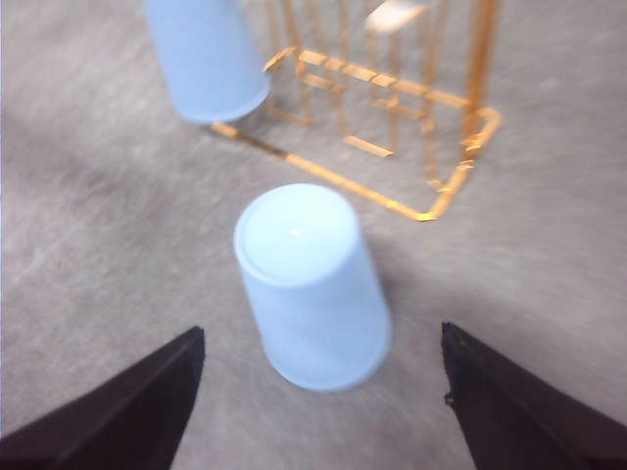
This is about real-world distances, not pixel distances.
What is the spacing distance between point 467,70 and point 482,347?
0.358 metres

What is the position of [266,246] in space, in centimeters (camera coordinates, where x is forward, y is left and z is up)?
(19.5, 2.4, -0.5)

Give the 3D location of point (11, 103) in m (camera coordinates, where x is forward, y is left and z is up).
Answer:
(0.471, 0.330, 0.139)

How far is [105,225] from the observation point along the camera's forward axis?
14.09 inches

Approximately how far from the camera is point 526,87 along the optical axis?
1.265 feet

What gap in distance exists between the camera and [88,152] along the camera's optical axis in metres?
0.410

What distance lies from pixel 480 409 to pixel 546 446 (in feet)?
0.079

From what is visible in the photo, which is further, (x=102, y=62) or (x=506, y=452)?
(x=102, y=62)

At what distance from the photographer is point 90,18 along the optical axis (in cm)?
55.1

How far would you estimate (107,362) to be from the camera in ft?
0.953

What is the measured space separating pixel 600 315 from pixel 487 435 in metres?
0.215

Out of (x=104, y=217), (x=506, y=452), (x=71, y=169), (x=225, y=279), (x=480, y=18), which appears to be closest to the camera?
(x=506, y=452)

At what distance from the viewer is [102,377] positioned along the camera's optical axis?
286 mm

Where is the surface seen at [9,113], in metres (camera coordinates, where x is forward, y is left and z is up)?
(0.461, 0.325, 0.126)

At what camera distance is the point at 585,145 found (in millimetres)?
341

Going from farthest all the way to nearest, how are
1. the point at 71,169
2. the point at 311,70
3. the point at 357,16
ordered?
the point at 357,16 → the point at 311,70 → the point at 71,169

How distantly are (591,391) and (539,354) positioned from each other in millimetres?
31

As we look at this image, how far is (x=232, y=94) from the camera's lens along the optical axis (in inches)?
13.23

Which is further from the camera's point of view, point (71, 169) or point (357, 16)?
point (357, 16)

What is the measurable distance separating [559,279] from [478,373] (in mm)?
219

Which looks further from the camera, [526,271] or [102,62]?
[102,62]

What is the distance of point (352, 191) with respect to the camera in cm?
34.5

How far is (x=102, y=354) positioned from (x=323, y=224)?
0.635 feet
